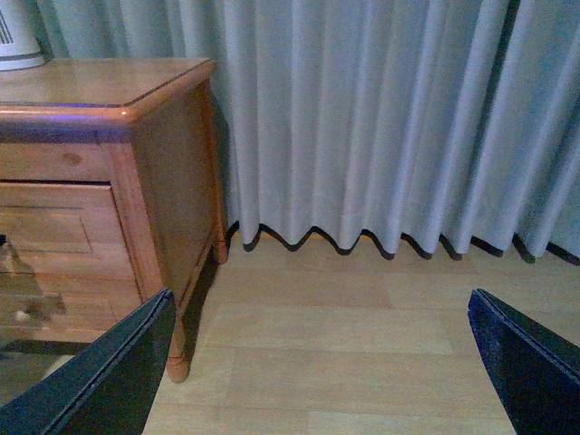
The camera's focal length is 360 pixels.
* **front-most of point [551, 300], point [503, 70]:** point [503, 70]
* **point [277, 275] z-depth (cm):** 95.6
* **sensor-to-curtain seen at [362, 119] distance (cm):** 81.4
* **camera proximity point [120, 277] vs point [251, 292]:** point [120, 277]
